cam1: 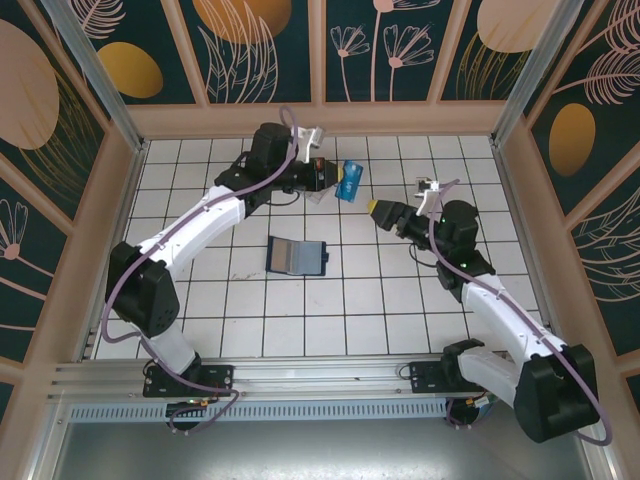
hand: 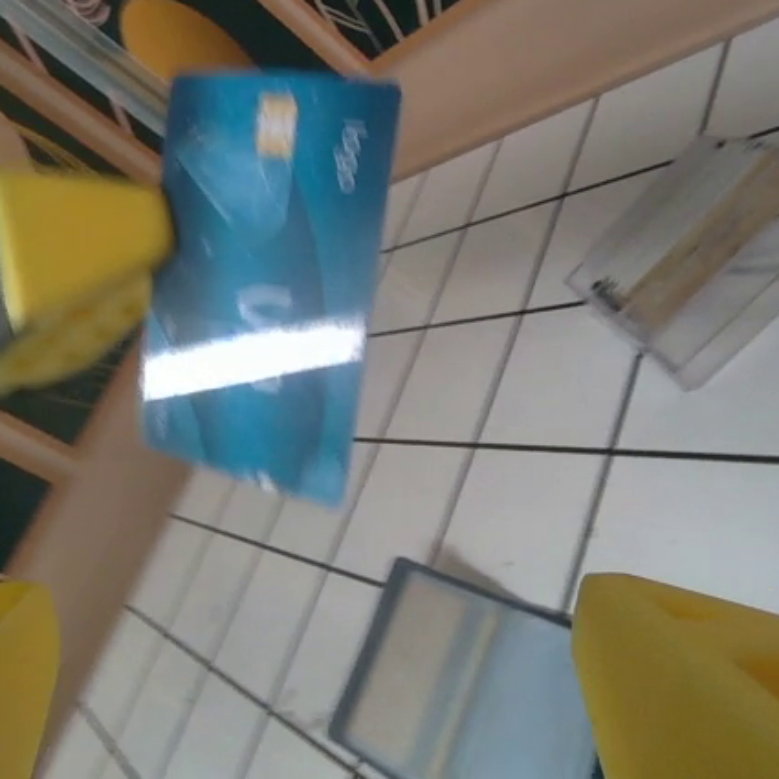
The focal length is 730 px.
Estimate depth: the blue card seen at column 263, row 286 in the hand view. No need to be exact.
152 millimeters
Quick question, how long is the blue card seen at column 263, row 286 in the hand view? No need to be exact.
86 millimeters
